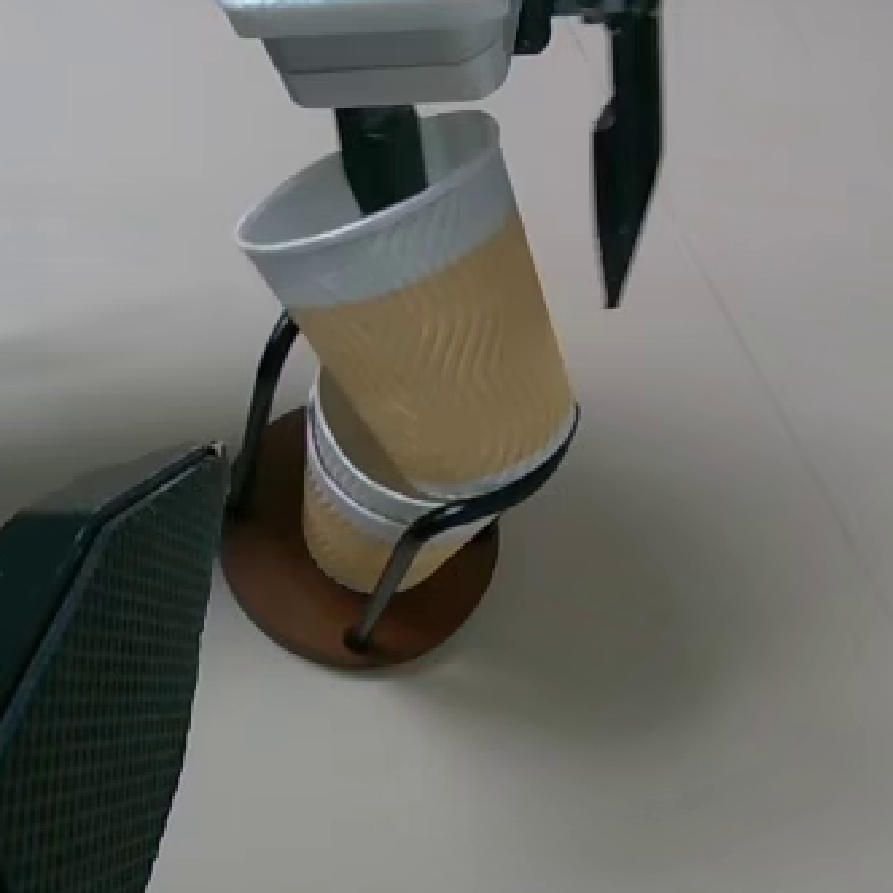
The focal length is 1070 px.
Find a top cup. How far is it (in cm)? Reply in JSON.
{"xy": [415, 297], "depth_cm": 25.6}
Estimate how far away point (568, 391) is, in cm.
30.8
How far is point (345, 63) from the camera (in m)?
0.190
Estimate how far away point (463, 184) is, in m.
0.248
